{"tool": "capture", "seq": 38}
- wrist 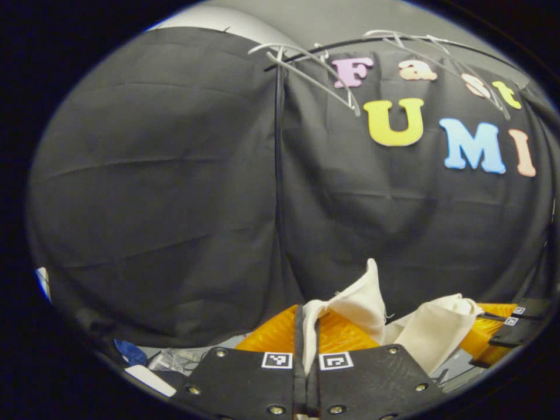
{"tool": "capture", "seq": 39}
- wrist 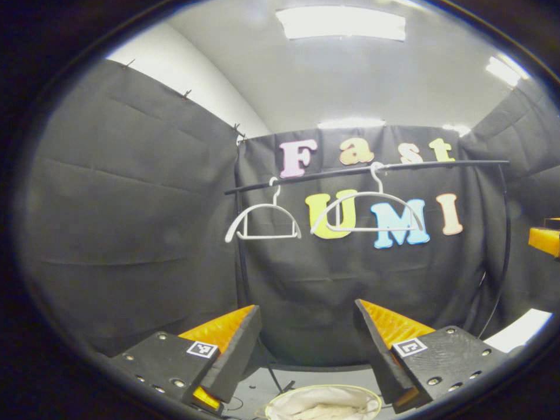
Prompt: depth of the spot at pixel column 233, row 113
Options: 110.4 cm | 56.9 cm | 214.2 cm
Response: 214.2 cm

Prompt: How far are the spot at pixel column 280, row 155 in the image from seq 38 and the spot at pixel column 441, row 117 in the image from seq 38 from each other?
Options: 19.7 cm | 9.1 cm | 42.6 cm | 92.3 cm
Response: 92.3 cm

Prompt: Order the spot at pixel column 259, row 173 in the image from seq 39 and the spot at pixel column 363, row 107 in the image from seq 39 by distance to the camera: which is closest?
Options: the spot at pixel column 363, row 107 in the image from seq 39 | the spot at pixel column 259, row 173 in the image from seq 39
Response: the spot at pixel column 259, row 173 in the image from seq 39

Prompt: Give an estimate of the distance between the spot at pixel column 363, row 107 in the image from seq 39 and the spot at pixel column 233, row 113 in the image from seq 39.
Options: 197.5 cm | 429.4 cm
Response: 197.5 cm

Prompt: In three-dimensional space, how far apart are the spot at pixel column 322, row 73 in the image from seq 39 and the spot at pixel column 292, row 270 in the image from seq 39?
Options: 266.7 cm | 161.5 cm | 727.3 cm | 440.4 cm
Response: 266.7 cm

